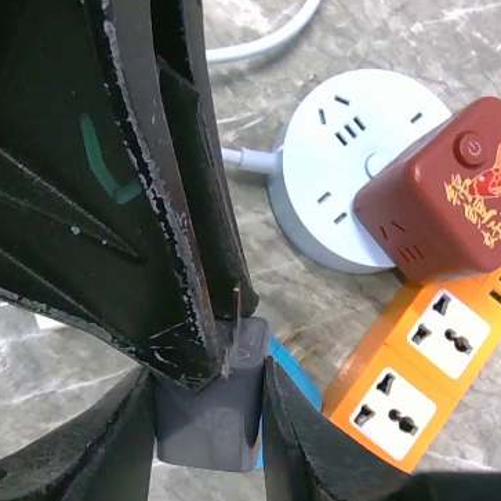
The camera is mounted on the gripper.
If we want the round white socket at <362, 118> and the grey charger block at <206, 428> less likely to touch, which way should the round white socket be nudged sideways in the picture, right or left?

right

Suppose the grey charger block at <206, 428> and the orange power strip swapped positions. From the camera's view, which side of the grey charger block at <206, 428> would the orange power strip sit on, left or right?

left

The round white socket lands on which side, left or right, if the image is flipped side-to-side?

left

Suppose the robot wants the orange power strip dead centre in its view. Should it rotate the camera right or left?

right

